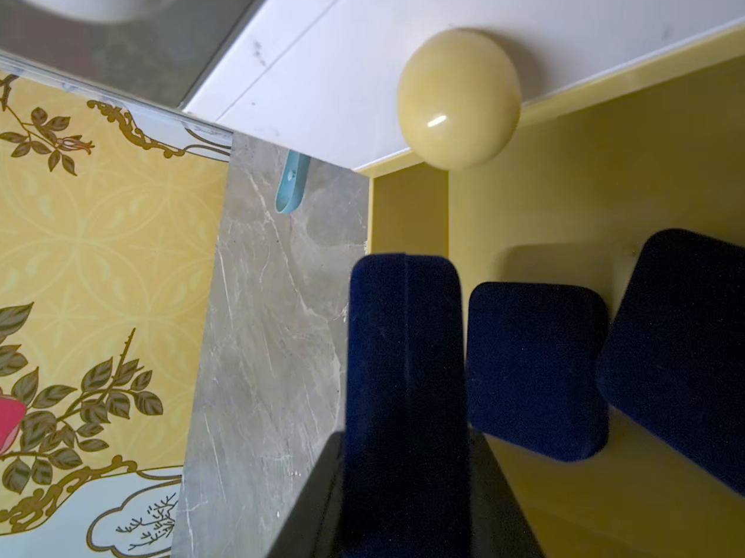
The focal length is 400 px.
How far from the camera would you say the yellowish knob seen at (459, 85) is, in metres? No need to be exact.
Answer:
approx. 0.08 metres
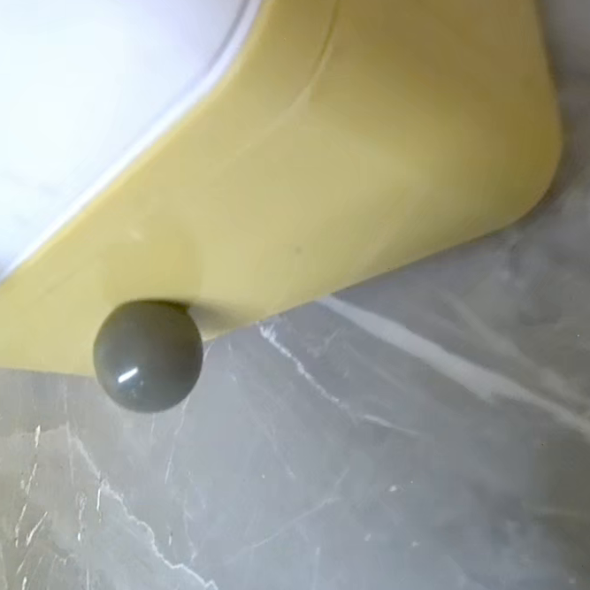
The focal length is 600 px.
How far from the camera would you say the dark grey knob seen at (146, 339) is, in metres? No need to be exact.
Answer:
approx. 0.15 metres
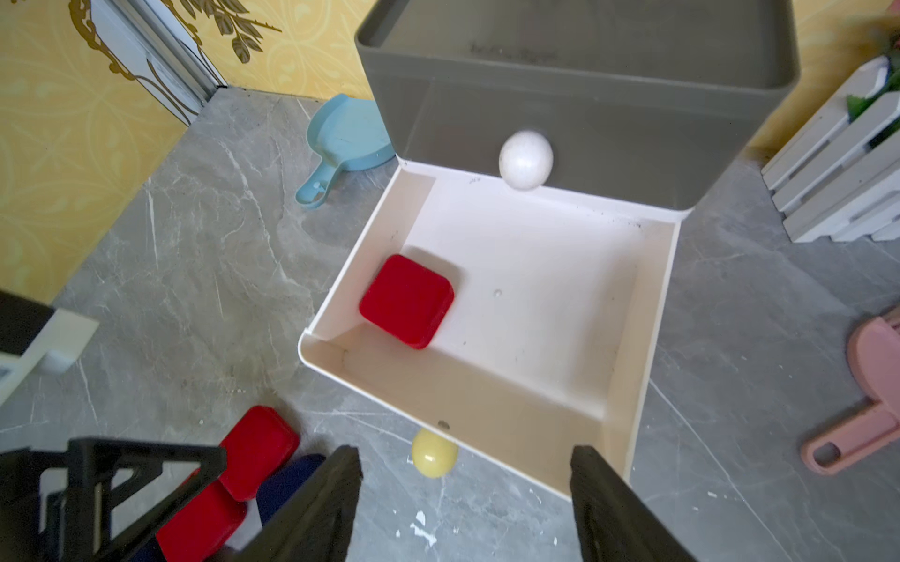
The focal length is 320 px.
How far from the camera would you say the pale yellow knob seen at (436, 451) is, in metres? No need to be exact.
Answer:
approx. 0.19 metres
